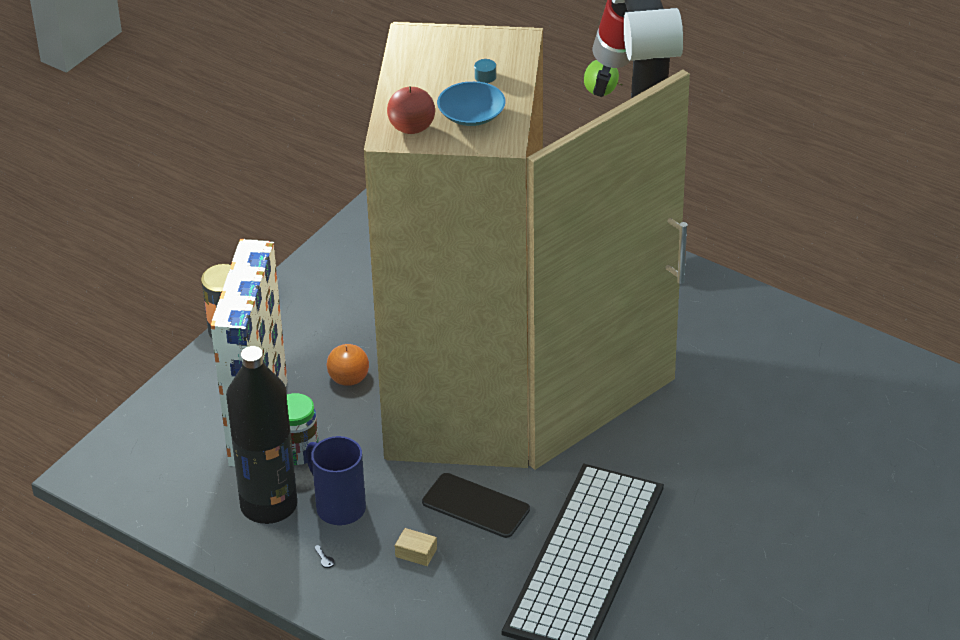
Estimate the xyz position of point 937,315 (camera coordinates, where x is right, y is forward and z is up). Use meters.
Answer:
(0.971, 5.068, 0.010)

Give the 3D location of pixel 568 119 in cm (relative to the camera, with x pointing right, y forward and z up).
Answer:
(20.8, 560.0, 47.0)

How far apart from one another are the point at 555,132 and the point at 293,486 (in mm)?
2127

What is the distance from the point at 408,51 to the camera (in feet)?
11.405

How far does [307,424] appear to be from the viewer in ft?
11.986

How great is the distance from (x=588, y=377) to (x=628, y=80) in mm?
2168

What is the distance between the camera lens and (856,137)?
5.528 m

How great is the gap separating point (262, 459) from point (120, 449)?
1.066 ft

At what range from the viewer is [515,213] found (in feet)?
10.995

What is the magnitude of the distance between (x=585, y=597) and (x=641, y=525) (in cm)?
16.9

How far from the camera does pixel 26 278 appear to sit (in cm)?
521.3

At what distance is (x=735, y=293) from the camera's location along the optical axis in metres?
3.984

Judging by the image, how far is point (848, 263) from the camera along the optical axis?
5.198 meters

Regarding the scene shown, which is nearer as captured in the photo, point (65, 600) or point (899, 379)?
point (899, 379)

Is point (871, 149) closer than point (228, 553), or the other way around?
point (228, 553)

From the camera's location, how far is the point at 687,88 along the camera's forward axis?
11.284 ft

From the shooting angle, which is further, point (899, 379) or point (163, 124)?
point (163, 124)
